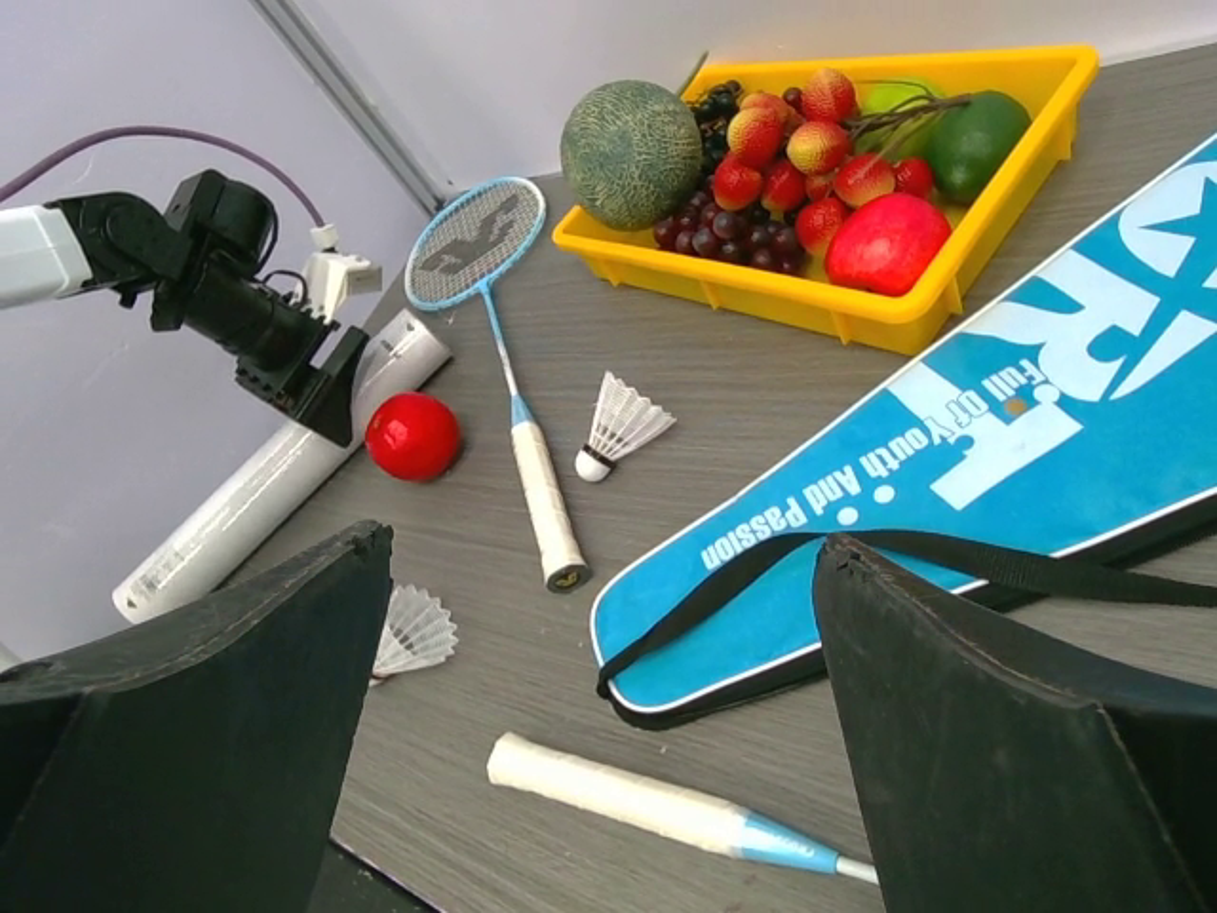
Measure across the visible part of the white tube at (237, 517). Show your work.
Actual span: about 37.9 cm
Edge pixels: (132, 620), (429, 331)
Apparent span = sqrt((429 - 132)^2 + (620 - 331)^2) = 414 px
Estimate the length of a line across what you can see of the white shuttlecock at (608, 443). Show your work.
Actual span: about 7.4 cm
Edge pixels: (585, 477), (641, 396)
Apparent span = sqrt((641 - 585)^2 + (477 - 396)^2) = 98 px
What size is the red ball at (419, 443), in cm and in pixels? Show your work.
Actual span: about 7.7 cm
Edge pixels: (381, 405), (446, 470)
Apparent span = sqrt((446 - 381)^2 + (470 - 405)^2) = 92 px
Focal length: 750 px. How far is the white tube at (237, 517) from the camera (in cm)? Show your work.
Depth = focal length * actual span / apparent span = 750 * 37.9 / 414 = 68.7 cm
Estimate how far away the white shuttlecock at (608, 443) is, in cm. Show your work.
Depth = focal length * actual span / apparent span = 750 * 7.4 / 98 = 56.6 cm
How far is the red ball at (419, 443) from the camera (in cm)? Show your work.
Depth = focal length * actual span / apparent span = 750 * 7.7 / 92 = 62.8 cm
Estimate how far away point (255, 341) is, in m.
0.61
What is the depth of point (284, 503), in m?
0.72
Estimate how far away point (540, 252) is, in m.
0.80
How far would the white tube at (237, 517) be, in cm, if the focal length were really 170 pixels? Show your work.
Depth = focal length * actual span / apparent span = 170 * 37.9 / 414 = 15.6 cm
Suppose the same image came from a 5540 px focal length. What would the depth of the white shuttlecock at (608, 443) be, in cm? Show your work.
Depth = focal length * actual span / apparent span = 5540 * 7.4 / 98 = 418.3 cm
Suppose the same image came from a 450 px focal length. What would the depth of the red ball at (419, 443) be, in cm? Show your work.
Depth = focal length * actual span / apparent span = 450 * 7.7 / 92 = 37.7 cm
